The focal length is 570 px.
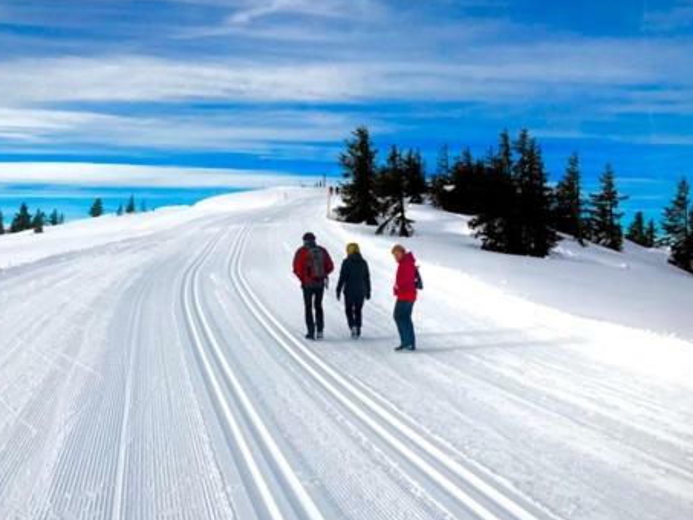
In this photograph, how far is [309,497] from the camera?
13.7 feet

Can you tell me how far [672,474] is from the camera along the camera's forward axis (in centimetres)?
477

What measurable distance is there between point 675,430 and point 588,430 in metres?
0.81

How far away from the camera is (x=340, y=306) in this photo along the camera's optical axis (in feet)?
44.0

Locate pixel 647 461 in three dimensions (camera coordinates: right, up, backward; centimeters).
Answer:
(252, -169, -504)

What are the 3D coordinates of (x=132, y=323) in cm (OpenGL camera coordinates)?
(-413, -122, -1068)

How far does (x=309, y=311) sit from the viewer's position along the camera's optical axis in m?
10.3

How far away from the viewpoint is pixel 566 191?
214ft

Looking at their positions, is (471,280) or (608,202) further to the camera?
(608,202)

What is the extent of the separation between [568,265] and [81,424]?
23659 mm

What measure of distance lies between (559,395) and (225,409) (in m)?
3.90

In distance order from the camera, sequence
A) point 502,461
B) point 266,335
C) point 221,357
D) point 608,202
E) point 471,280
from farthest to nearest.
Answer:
point 608,202
point 471,280
point 266,335
point 221,357
point 502,461

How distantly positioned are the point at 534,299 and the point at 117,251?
19.2m

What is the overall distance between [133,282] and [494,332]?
415 inches

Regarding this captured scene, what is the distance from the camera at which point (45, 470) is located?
14.6ft

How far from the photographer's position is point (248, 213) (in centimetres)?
5684

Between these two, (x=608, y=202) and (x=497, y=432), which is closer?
(x=497, y=432)

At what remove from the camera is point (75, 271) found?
18.7 metres

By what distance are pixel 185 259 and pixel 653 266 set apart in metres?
39.7

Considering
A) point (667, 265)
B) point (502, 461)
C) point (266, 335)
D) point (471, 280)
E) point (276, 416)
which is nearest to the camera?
point (502, 461)

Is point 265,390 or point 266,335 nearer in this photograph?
point 265,390

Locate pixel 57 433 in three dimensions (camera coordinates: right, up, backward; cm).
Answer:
(-277, -166, -527)

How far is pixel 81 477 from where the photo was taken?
4330 mm
